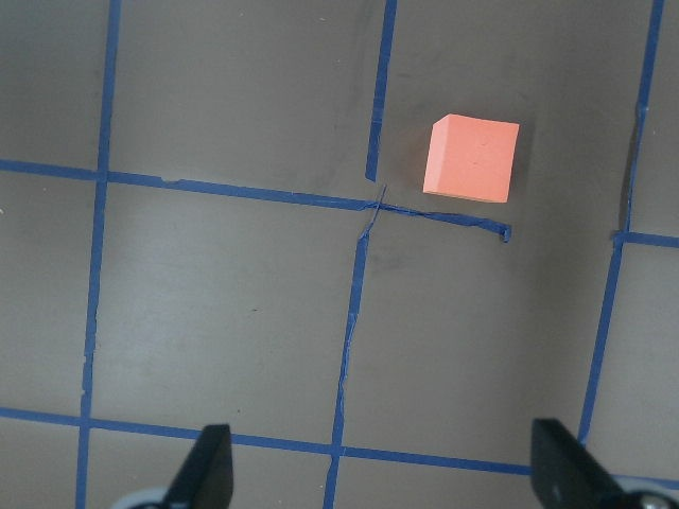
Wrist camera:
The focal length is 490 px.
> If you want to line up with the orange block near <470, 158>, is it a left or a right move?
right
